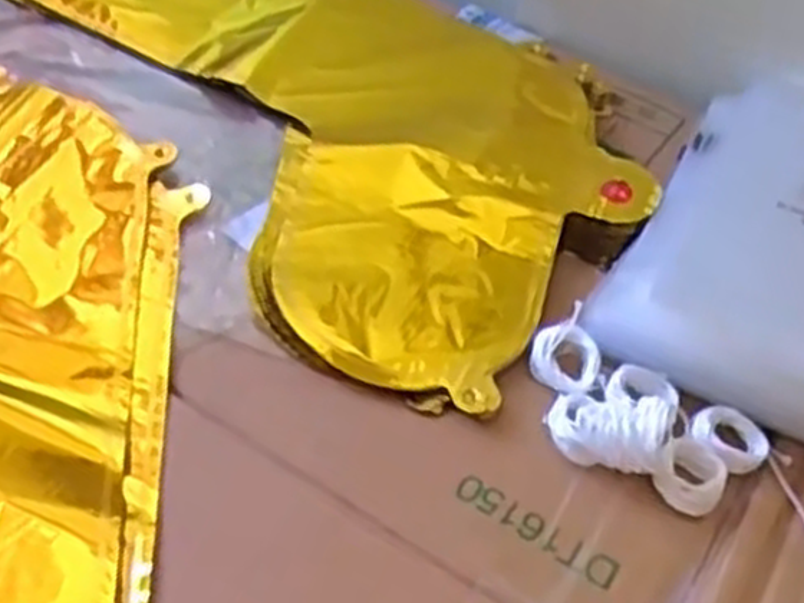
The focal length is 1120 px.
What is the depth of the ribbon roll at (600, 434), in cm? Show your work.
Edge pixels: (548, 430), (672, 435)
Actual size ≈ 4.6 cm
Apparent size = √((672 − 548)² + (435 − 430)²) = 124 px
Depth = focal length × actual size ÷ apparent size = 1120 × 4.6 ÷ 124 = 41.5 cm
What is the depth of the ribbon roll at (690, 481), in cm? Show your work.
Edge pixels: (656, 463), (719, 501)
Actual size ≈ 2.7 cm
Apparent size = √((719 − 656)² + (501 − 463)²) = 74 px
Depth = focal length × actual size ÷ apparent size = 1120 × 2.7 ÷ 74 = 40.9 cm
